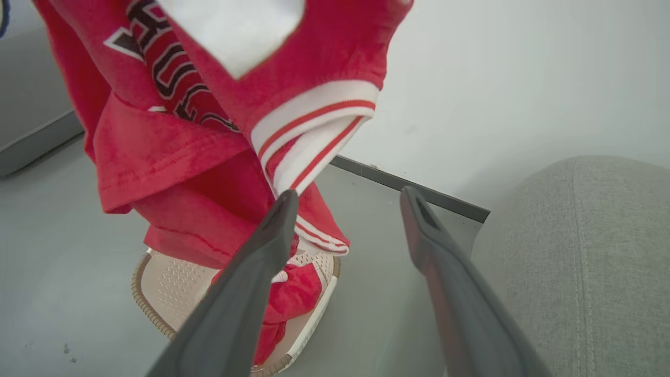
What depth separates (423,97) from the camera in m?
0.430

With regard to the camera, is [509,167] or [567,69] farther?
[509,167]

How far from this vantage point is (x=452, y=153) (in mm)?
458

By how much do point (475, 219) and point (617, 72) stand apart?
29.3 cm

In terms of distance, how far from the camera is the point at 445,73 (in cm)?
39.3

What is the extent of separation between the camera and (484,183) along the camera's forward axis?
0.459 m

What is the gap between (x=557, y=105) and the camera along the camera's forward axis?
34.7 cm

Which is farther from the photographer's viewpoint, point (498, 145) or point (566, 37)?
point (498, 145)

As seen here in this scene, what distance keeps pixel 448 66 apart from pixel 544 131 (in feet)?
0.561

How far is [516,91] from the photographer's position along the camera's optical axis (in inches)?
14.23

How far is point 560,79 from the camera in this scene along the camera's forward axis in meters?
0.330

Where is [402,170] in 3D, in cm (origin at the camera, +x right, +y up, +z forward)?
(13.9, 7.7, 52.8)

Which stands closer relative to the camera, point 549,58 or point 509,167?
point 549,58

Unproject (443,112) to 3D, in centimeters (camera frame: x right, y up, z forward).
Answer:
(18.1, 16.0, 42.7)

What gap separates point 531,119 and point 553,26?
4.60 inches

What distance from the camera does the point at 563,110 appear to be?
1.136ft

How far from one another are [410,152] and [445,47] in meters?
0.178

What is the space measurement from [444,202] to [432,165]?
3.37 inches

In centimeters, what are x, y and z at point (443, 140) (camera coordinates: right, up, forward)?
(19.1, 12.1, 45.4)

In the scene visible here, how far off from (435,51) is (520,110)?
15.3 cm

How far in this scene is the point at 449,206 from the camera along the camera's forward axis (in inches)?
20.51
